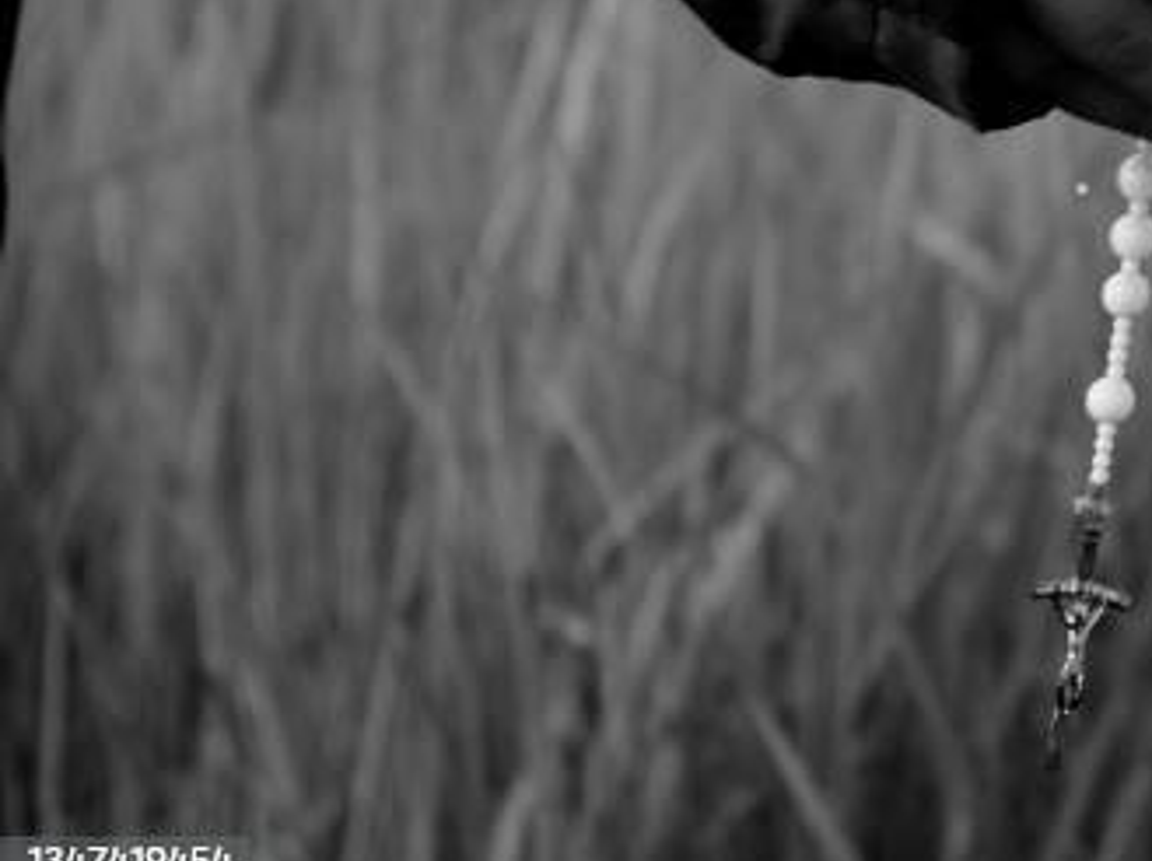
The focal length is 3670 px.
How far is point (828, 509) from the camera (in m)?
0.773
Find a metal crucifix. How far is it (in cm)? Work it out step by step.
Position in the image: (1076, 617)
Edges: (1055, 764), (1097, 498)
Size in pixels = √((1097 − 1055)² + (764 − 498)²) = 269 px
Physical size ≈ 3.9 cm
Distance = focal length × physical size / size in pixels = 3670 × 3.9 / 269 = 53.2 cm
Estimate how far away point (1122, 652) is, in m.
0.744
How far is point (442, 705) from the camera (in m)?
0.760
